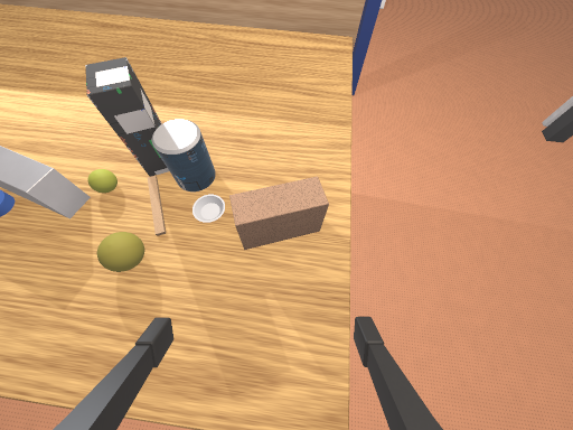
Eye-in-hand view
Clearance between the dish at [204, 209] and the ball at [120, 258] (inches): 3.4
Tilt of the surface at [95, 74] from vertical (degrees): 90
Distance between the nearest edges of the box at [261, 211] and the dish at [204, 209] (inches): 1.2
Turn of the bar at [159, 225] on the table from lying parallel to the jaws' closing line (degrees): 70
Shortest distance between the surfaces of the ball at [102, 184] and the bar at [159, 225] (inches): 2.0
